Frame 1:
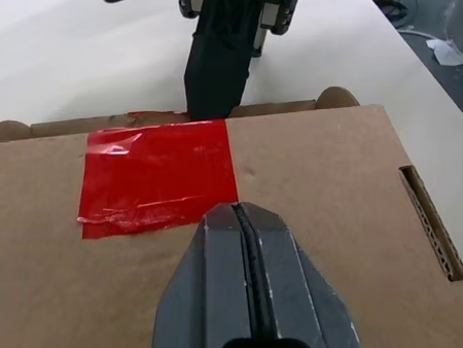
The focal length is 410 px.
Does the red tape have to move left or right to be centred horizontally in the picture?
right
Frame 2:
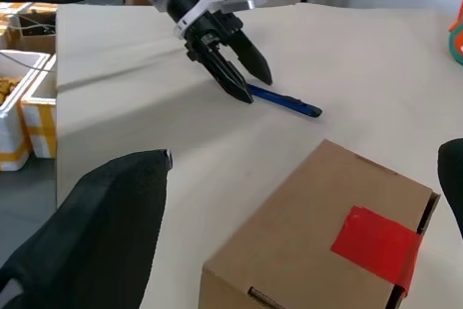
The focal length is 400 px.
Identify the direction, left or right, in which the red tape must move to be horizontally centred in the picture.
left
